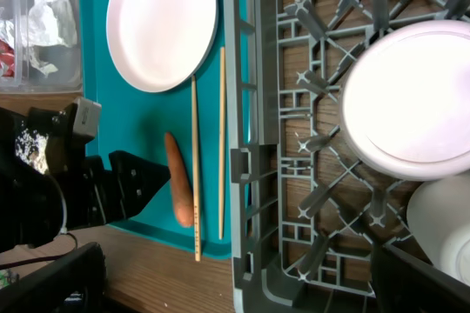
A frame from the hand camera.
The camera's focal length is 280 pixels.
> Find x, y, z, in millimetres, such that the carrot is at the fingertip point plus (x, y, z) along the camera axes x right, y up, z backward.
(-73, -16, -271)
